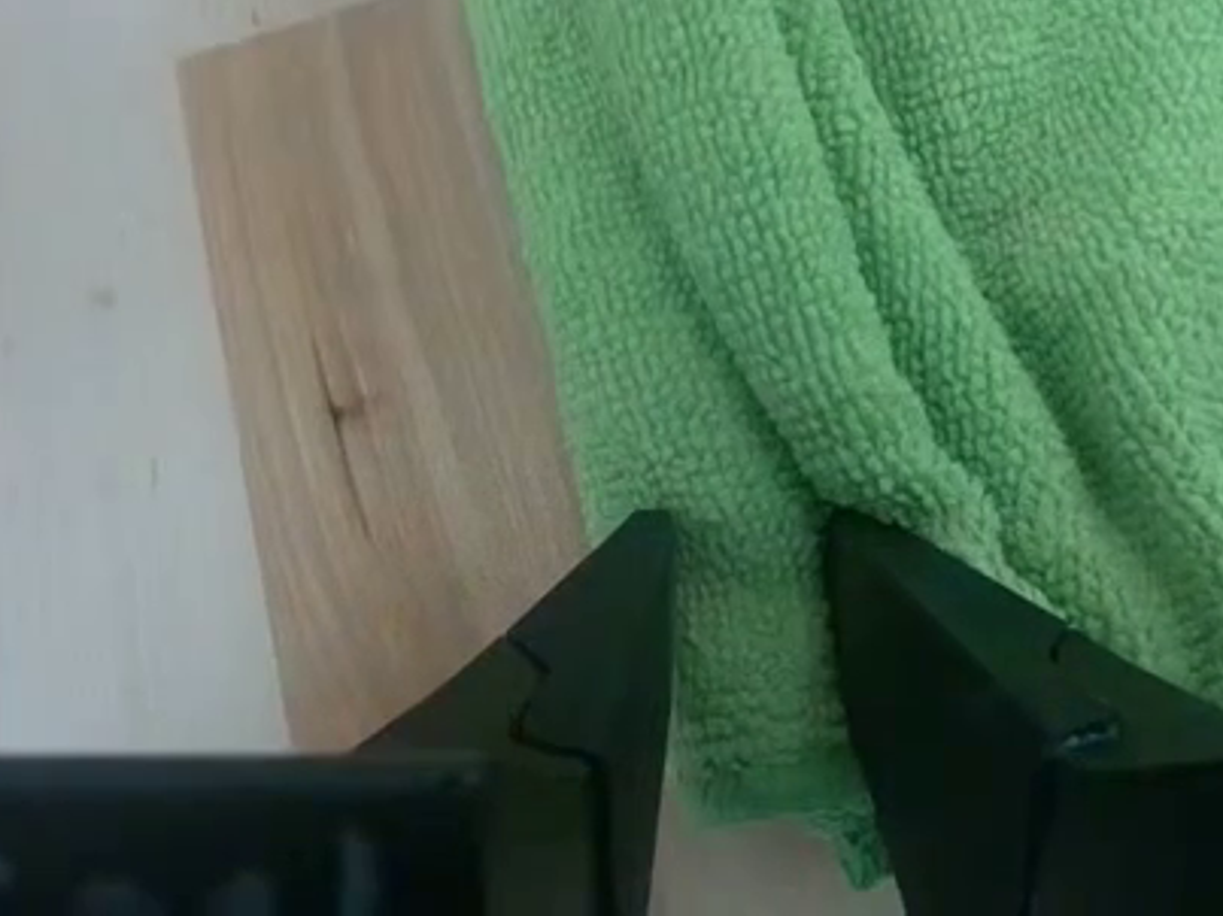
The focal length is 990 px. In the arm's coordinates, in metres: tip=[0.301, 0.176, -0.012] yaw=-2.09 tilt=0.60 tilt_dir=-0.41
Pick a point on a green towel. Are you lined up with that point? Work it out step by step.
Green towel: pixel (751, 480)
Spot straight below the gripper: (746, 543)
Gap right in the picture ≈ 0.000 m
Gap up in the picture ≈ 0.006 m
Picture right, in the arm's axes = (cos(yaw), sin(yaw)) = (cos(-2.09), sin(-2.09)) = (-0.496, -0.868)
Picture up, in the arm's axes = (-sin(yaw), cos(yaw)) = (0.868, -0.496)
Move = gap right * picture right + gap up * picture up = 0.000 * (-0.496, -0.868) + 0.006 * (0.868, -0.496) = (0.005, -0.003) m
Goal = tip + move = (0.301, 0.176) + (0.005, -0.003) = (0.306, 0.173) m
Length of the move = sqrt(0.005^2 + (-0.003)^2) = 0.006 m
Lined up (within 0.02 m)? 0.006 < 0.02, so yes
